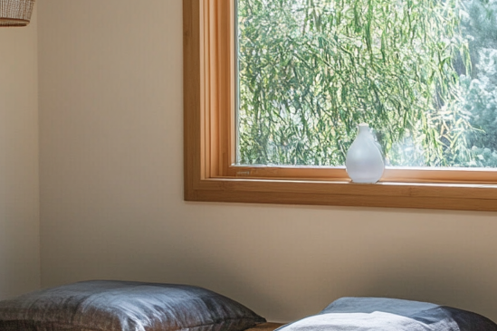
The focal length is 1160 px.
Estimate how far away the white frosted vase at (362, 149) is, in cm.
394.7
